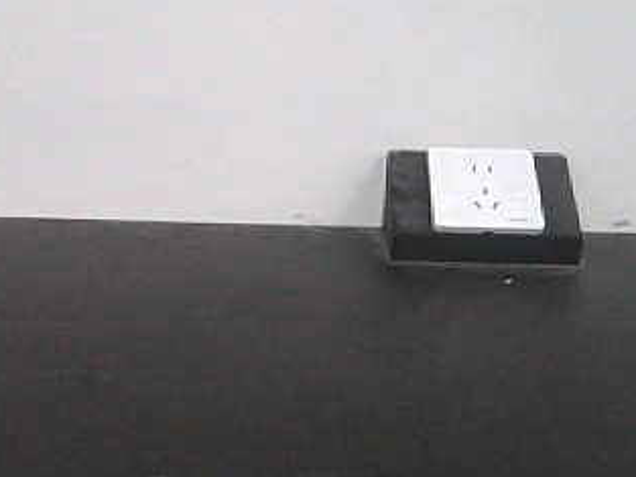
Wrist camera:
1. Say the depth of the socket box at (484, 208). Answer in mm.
Depth: 783 millimetres.
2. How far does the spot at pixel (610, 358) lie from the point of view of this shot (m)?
That's 0.623 metres.
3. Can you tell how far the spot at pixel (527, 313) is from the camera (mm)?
It's roughly 688 millimetres from the lens.
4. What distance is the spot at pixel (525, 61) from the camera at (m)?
Looks like 0.821 metres.
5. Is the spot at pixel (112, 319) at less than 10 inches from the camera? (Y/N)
N
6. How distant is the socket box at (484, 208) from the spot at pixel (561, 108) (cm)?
Around 11.9 centimetres, point to point.
